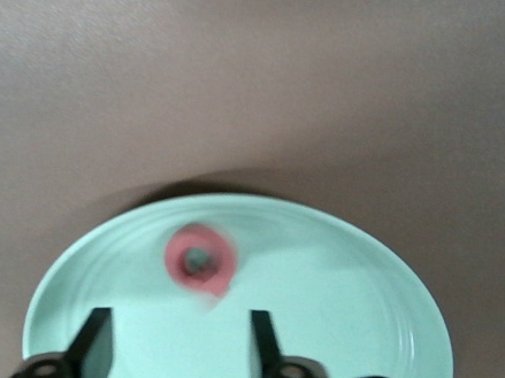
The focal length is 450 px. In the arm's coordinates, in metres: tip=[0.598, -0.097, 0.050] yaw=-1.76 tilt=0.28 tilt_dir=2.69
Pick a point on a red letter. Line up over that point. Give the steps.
Red letter: pixel (201, 260)
Spot straight below the gripper: (192, 277)
Offset right in the image ≈ 0.005 m
Offset up in the image ≈ 0.006 m
Image right, in the arm's axes = (cos(yaw), sin(yaw)) = (cos(-1.76), sin(-1.76)) = (-0.188, -0.982)
Image up, in the arm's axes = (-sin(yaw), cos(yaw)) = (0.982, -0.188)
Move = offset right × image right + offset up × image up = 0.005 × (-0.188, -0.982) + 0.006 × (0.982, -0.188) = (0.005, -0.006) m
Goal = tip + move = (0.598, -0.097) + (0.005, -0.006) = (0.603, -0.103) m
Distance to move = √(0.005² + (-0.006)²) = 0.008 m
Lined up to begin with (within 0.02 m)? 0.008 < 0.02, so yes
